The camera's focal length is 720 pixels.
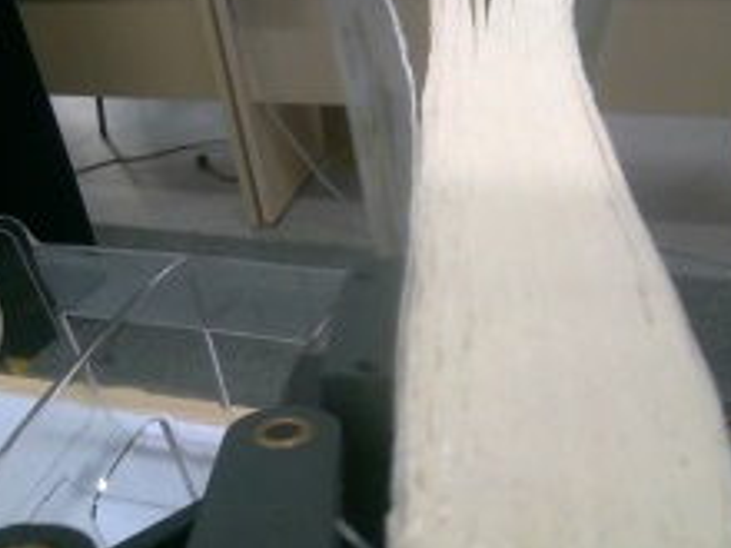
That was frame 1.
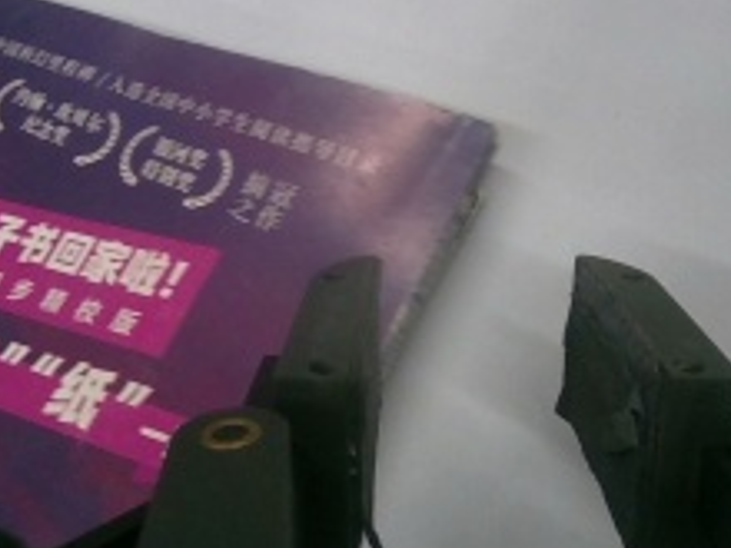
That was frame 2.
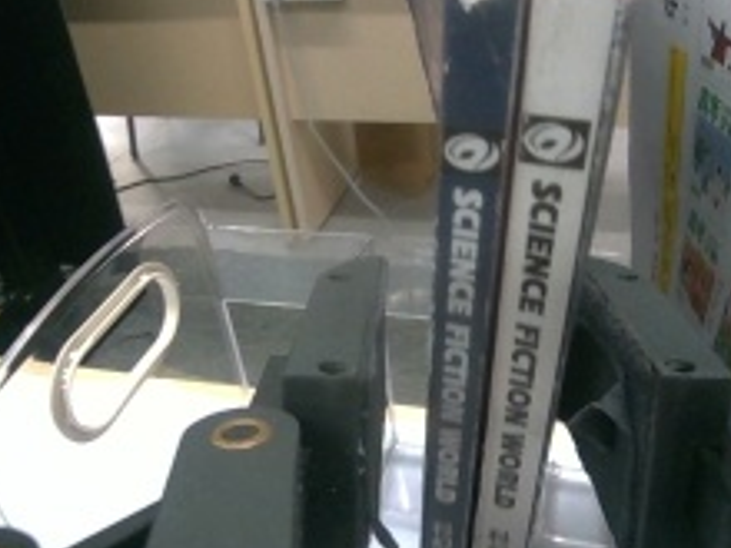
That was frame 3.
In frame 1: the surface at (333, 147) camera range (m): 1.93
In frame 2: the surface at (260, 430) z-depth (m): 0.07
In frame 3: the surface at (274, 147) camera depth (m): 1.66
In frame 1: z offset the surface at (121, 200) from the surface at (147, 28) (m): 0.42
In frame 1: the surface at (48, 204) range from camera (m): 1.47
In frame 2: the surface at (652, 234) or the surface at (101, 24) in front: surface at (652, 234)
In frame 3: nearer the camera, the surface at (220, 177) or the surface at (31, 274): surface at (31, 274)
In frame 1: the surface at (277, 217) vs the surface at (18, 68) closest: surface at (18, 68)
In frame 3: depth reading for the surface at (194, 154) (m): 2.32
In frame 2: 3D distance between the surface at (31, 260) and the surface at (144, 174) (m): 0.03
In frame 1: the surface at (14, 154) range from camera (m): 1.41
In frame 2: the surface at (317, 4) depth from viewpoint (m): 0.18
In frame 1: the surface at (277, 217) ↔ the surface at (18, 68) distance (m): 0.67
